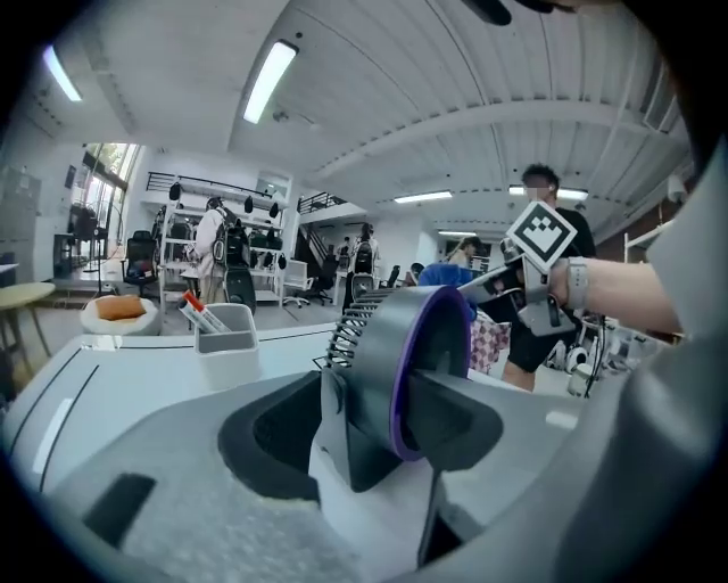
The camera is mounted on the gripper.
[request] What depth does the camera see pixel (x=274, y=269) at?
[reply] approximately 3041 millimetres
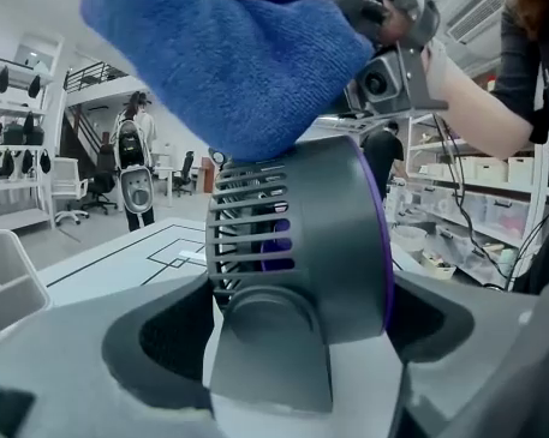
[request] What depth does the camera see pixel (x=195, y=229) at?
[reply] approximately 440 millimetres
